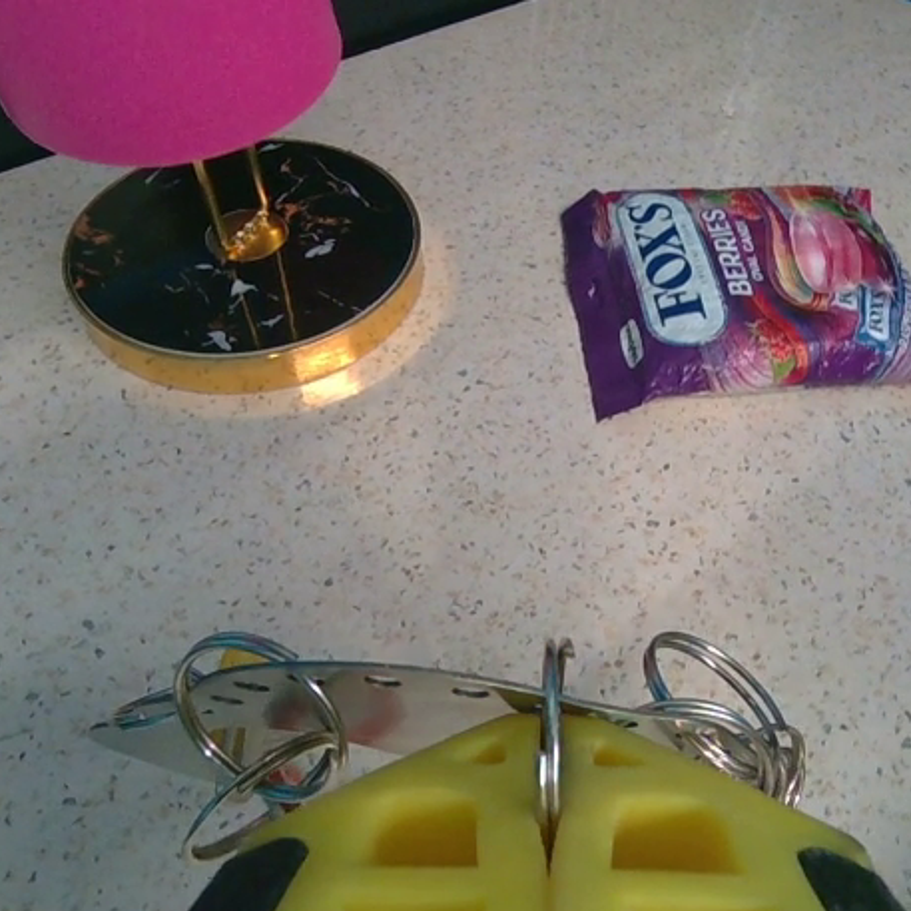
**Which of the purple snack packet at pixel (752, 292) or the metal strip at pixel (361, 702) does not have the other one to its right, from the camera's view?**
the purple snack packet

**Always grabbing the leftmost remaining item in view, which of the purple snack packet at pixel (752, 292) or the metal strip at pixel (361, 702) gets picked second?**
the purple snack packet

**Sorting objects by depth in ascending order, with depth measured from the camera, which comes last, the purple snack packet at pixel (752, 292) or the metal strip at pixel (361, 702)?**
the purple snack packet

